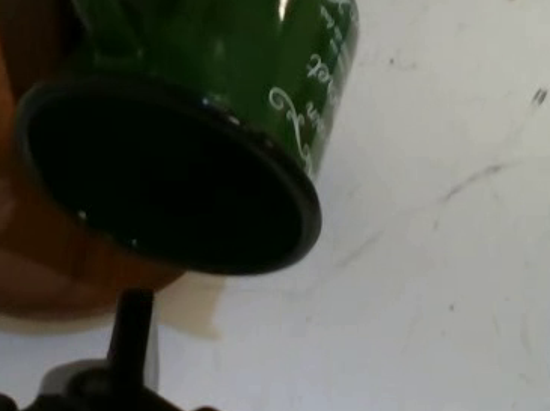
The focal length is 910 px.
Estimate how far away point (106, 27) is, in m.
0.227
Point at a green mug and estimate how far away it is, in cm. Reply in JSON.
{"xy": [177, 74], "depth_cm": 22.5}
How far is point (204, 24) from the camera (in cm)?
23.7
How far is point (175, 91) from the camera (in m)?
0.222
